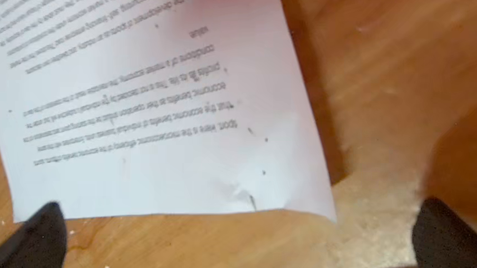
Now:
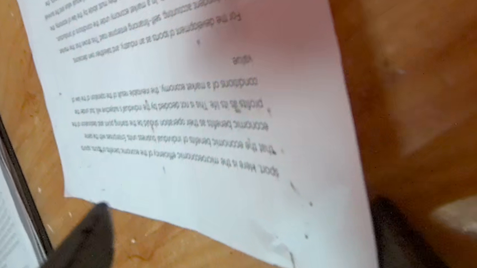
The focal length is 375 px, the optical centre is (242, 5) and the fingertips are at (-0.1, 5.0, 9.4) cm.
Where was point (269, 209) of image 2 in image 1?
[229, 161]
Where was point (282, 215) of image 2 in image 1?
[242, 162]
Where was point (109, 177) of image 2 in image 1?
[64, 186]
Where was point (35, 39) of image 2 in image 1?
out of view
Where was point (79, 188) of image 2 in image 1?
[29, 206]
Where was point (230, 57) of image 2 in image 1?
[187, 32]
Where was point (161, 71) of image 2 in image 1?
[120, 63]
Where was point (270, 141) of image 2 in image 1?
[228, 97]
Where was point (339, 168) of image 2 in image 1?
[288, 98]
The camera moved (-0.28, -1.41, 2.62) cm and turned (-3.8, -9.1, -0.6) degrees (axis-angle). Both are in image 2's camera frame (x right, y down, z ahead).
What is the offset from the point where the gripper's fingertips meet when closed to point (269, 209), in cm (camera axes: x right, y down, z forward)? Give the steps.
Same point in image 1: (229, 161)
Lens distortion: small
Without the rotation = (229, 161) rotated by (3.8, 9.1, 0.6) degrees = (287, 134)
Disparity in y = 134 − 209 = -75 px
Pixels from centre = 134 − 5 = 129 px
Depth = (focal length × move down − pixels from centre × move ahead) / disparity = (375 × (-1.41) − 129 × 2.62) / (-75) = (-528.75 − 337.98) / (-75) = -866.73 / (-75) = 11.6 cm
Right of the camera ≈ 0.8 cm
Down from the camera ≈ 5.9 cm
From the fingertips = (right, down, depth) − fingertips = (0.8, 5.9, 11.6) − (-0.1, 5.0, 9.4) = (0.9, 0.9, 2.2) cm
Between the fingers? no
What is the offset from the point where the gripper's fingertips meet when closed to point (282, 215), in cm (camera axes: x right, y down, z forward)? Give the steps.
Same point in image 1: (242, 162)
Lens distortion: small
Without the rotation = (242, 162) rotated by (3.8, 9.1, 0.6) degrees = (300, 135)
Disparity in y = 135 − 215 = -80 px
Pixels from centre = 135 − 5 = 130 px
Depth = (focal length × move down − pixels from centre × move ahead) / disparity = (375 × (-1.41) − 130 × 2.62) / (-80) = (-528.75 − 340.6) / (-80) = -869.35 / (-80) = 10.9 cm
Right of the camera ≈ 1.2 cm
Down from the camera ≈ 5.7 cm
From the fingertips = (right, down, depth) − fingertips = (1.2, 5.7, 10.9) − (-0.1, 5.0, 9.4) = (1.3, 0.7, 1.5) cm
Between the fingers? maybe
